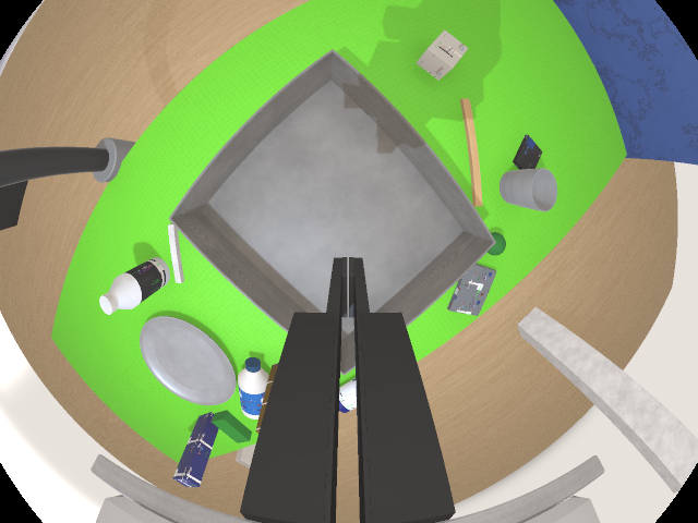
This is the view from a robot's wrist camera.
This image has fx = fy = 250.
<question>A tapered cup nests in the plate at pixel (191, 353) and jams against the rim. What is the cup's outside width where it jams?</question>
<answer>242 mm</answer>
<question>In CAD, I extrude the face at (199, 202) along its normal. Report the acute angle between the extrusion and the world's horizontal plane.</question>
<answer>0°</answer>
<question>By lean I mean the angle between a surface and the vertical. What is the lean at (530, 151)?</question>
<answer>90°</answer>
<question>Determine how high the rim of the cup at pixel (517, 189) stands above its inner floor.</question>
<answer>86 mm</answer>
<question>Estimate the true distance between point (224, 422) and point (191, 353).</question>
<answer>196 mm</answer>
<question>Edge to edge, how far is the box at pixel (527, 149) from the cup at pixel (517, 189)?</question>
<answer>11 mm</answer>
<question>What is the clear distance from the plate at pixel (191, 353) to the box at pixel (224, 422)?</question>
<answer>40 mm</answer>
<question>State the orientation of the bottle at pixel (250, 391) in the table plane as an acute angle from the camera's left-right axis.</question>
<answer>80°</answer>
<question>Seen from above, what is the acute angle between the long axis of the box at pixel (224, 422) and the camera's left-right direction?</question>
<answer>63°</answer>
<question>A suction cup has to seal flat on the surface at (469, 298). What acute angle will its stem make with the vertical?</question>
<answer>0°</answer>
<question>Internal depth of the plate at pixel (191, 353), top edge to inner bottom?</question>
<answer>16 mm</answer>
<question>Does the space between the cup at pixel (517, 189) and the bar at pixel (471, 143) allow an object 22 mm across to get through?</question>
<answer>Yes</answer>
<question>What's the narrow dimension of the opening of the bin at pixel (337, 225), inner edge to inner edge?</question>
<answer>298 mm</answer>
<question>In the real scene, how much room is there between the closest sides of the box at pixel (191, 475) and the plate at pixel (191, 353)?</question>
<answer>48 mm</answer>
